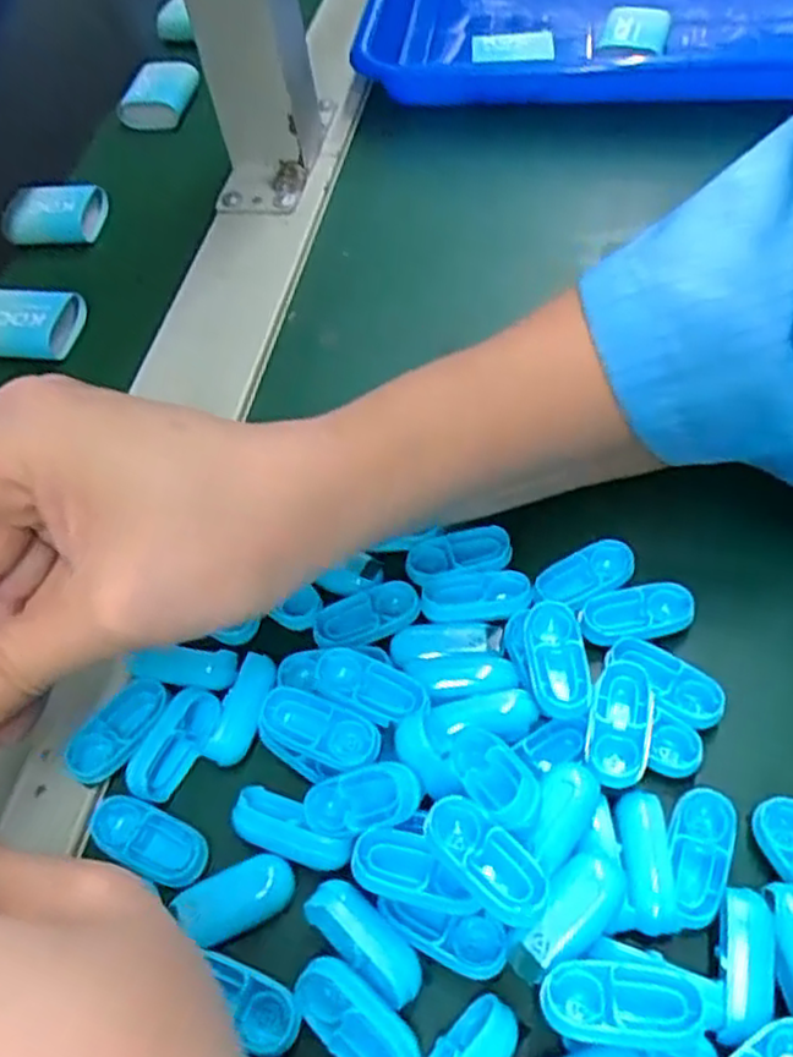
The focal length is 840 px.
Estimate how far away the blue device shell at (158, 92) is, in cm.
46.7
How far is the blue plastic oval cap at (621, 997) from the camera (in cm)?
18.7
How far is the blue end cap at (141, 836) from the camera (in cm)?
22.5
